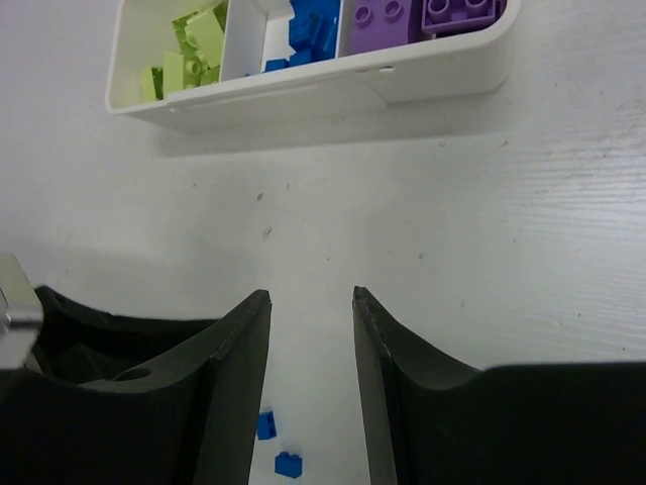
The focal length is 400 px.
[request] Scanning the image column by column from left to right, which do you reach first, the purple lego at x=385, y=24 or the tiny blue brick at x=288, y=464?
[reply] The tiny blue brick
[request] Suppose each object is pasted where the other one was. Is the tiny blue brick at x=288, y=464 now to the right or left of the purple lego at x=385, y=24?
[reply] Right
